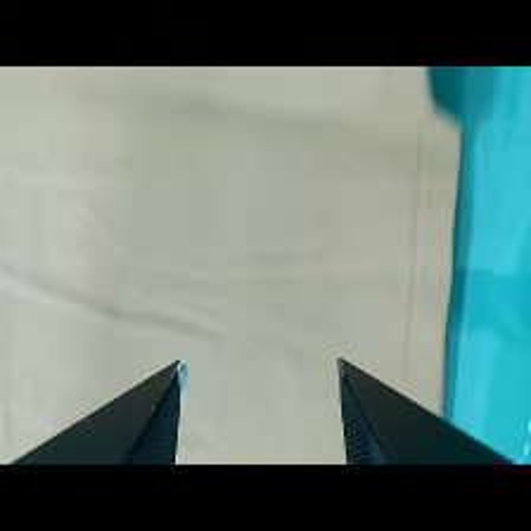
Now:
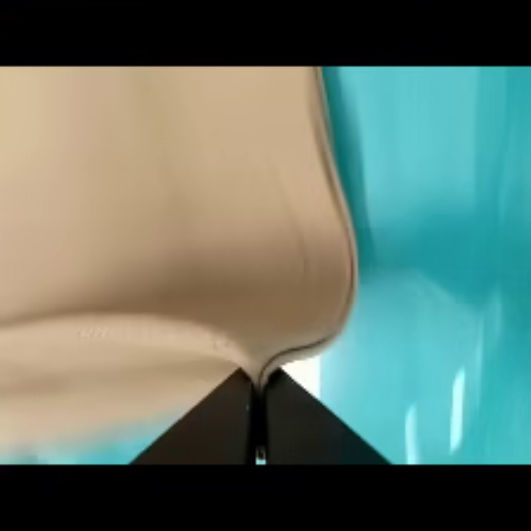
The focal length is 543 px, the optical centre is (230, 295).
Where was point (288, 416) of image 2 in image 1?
on the gripper
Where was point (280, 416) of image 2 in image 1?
on the gripper
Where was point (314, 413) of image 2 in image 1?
on the gripper
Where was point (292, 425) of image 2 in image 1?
on the gripper
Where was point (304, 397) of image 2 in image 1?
on the gripper
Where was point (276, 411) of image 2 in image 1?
on the gripper
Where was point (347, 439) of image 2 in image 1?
on the gripper
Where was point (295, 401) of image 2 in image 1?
on the gripper
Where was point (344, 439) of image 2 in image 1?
on the gripper
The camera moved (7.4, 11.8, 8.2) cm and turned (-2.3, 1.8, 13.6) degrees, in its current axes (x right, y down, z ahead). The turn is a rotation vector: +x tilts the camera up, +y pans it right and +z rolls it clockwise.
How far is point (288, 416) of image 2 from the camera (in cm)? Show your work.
Same point in image 1: it moves with the camera, so can't triangulate
Estimated depth: about 13.0 cm
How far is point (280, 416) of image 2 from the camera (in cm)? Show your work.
Same point in image 1: it moves with the camera, so can't triangulate
Estimated depth: about 13.1 cm
